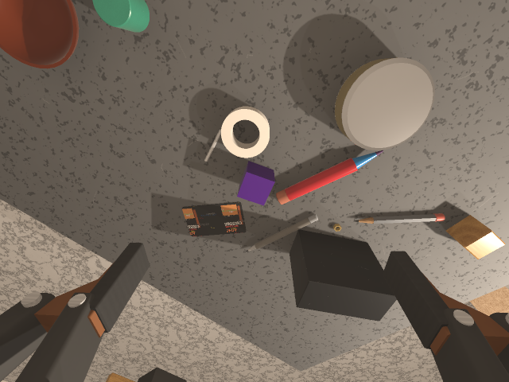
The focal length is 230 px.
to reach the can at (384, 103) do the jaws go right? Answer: Yes.
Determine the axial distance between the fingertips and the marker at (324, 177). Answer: 0.181 meters.
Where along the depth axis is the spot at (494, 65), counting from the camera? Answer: 0.225 meters.
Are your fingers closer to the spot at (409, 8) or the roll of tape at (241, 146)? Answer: The roll of tape.
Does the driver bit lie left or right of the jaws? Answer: Left.
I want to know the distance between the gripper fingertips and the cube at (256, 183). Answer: 0.167 meters.
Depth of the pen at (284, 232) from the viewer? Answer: 0.326 meters.
